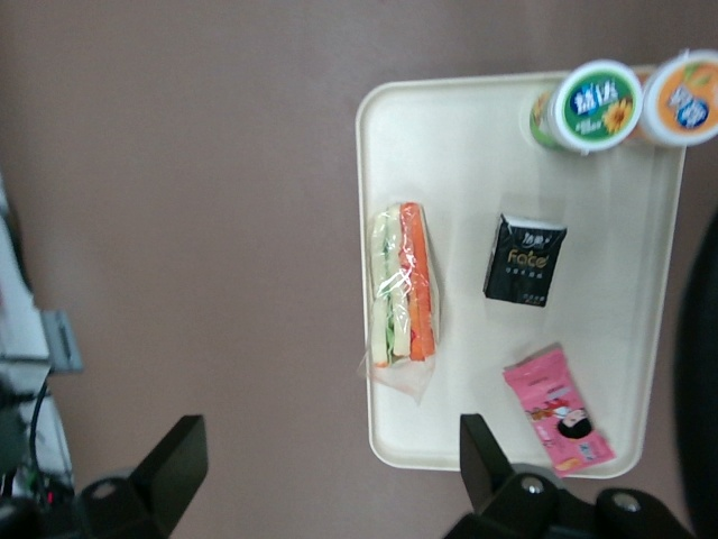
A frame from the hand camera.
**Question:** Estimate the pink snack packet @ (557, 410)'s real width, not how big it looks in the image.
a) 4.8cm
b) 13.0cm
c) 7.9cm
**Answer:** a)

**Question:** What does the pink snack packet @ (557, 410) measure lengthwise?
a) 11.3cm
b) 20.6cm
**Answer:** a)

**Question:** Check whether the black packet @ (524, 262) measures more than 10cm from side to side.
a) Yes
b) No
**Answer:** b)

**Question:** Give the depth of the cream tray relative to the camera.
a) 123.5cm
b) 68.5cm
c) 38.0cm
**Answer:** c)

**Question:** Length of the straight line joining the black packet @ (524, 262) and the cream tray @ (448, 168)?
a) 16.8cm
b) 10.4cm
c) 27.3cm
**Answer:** b)

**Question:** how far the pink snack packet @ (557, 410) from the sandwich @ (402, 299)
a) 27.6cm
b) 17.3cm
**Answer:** b)

